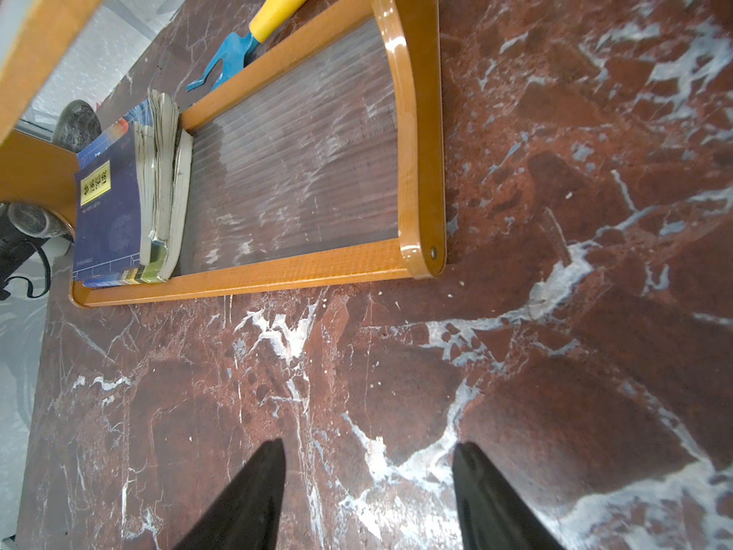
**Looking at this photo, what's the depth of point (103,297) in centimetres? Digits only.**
37.8

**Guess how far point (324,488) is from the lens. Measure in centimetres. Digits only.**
19.7

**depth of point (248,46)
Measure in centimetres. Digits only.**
30.1

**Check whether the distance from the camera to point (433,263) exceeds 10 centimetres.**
Yep

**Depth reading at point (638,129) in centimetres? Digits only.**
13.6

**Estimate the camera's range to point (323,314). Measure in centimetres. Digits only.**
21.9

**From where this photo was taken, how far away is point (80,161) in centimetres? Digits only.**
39.9

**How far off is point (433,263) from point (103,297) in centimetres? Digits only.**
42.1

